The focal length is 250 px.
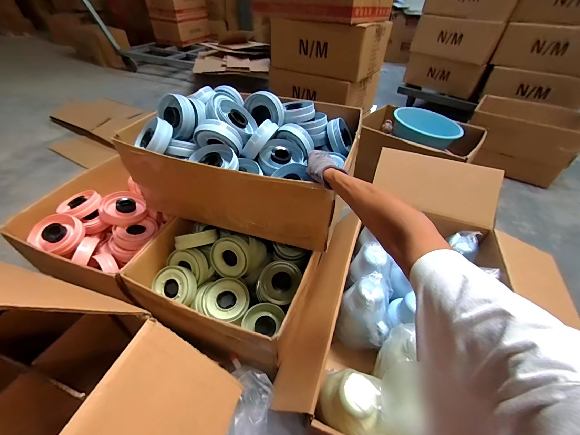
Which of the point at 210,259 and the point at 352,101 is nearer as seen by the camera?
the point at 210,259

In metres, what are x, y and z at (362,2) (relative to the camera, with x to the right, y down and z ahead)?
(0.373, -1.102, 1.280)

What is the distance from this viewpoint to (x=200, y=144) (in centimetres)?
72.0

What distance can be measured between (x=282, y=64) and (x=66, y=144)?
1.802 metres

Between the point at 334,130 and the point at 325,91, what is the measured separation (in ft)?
2.978

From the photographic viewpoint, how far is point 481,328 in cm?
20.5

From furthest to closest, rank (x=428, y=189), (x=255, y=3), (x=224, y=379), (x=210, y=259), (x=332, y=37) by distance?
(x=255, y=3)
(x=332, y=37)
(x=428, y=189)
(x=210, y=259)
(x=224, y=379)

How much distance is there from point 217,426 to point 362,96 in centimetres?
179.4

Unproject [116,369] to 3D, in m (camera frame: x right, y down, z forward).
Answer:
(-0.257, 0.225, 0.370)

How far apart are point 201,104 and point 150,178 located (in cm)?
27.1

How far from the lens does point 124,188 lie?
105.0cm

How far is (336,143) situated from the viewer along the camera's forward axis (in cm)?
78.4

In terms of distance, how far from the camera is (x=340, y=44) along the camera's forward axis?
1.384 m

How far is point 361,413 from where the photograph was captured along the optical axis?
486mm

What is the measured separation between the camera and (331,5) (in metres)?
1.278

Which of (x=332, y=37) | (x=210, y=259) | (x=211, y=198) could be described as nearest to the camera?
(x=211, y=198)

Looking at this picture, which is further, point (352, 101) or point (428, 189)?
point (352, 101)

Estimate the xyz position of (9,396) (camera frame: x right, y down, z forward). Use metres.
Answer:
(-0.378, 0.241, 0.338)

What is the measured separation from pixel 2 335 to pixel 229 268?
467 millimetres

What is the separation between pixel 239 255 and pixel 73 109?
2.315 metres

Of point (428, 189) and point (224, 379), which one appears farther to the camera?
point (428, 189)

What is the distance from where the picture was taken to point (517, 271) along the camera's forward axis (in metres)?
0.835

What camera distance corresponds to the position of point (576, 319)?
30.21 inches
